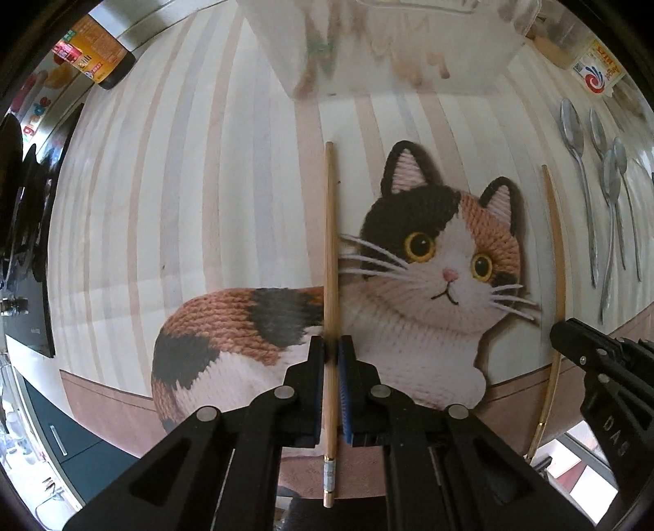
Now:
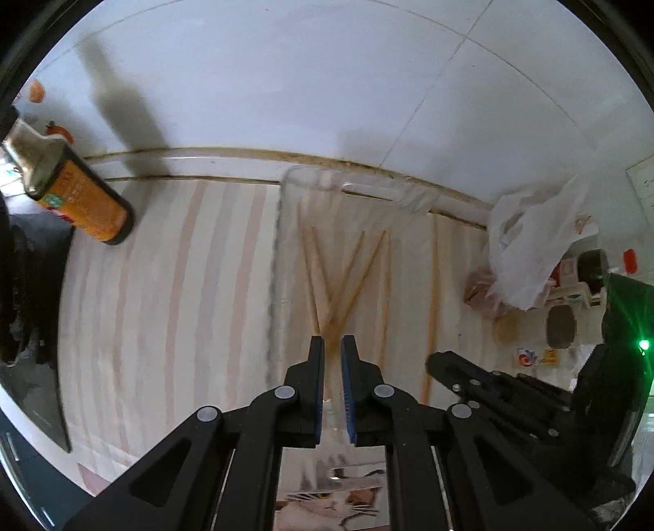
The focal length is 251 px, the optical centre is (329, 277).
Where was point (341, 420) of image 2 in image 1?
[393, 82]
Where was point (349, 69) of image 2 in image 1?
out of view
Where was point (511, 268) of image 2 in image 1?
out of view
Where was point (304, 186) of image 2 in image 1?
out of view
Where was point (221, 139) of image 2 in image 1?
out of view
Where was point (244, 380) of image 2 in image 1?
[237, 76]
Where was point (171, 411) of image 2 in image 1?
[140, 166]
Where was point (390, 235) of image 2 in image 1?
out of view
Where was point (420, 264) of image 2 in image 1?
out of view
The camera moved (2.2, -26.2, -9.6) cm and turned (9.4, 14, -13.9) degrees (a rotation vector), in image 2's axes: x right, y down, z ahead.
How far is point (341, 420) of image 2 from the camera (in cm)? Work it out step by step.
Match in image 1: (393, 82)
Lens distortion: too large to triangulate
Depth ≈ 25.3 cm
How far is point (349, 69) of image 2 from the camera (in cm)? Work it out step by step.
Match in image 1: out of view, so can't triangulate
Depth ≈ 13.8 cm
